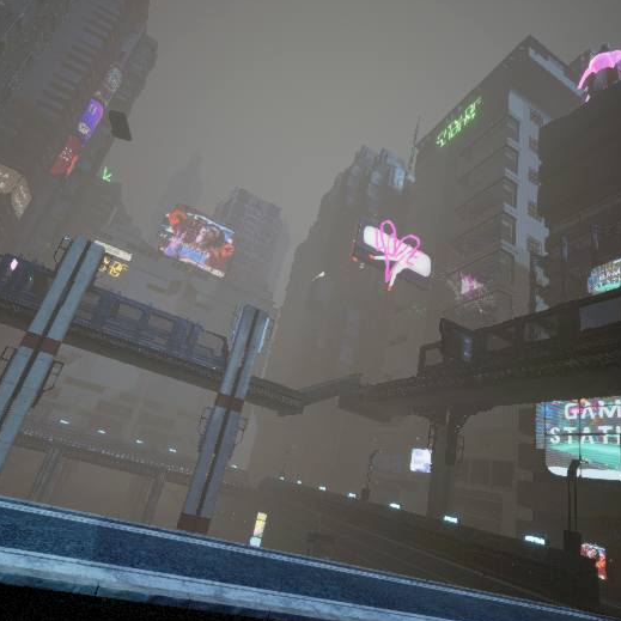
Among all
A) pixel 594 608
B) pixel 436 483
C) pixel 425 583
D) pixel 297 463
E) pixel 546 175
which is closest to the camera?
pixel 425 583

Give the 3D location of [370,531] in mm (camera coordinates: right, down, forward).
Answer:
(4653, 17610, 29447)

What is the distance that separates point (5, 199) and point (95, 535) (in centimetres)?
8894

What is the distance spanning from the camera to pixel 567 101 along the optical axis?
6700 centimetres

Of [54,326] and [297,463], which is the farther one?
[297,463]

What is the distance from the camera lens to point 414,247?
62.1m

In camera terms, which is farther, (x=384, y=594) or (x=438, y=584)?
(x=438, y=584)

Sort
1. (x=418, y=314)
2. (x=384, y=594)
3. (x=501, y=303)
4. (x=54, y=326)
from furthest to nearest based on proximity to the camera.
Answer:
(x=418, y=314), (x=501, y=303), (x=54, y=326), (x=384, y=594)

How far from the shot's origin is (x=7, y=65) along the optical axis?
191 ft

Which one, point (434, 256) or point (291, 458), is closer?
point (434, 256)

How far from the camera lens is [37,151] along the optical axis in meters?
76.8

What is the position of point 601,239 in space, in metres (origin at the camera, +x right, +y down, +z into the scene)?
(24.13, -5.67, 34.57)

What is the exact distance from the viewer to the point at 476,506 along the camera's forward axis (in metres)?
39.1

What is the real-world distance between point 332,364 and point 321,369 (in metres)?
4.17

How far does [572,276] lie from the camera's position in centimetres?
3547

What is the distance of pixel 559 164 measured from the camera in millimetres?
42415

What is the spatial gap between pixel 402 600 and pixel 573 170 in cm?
4430

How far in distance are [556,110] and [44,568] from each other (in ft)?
276

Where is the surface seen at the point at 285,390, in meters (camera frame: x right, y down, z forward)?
(-2.34, 7.27, 33.55)

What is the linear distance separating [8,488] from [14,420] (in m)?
65.7

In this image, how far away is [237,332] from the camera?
32.1 meters

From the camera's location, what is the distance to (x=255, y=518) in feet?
158

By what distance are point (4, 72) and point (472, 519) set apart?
87138 millimetres
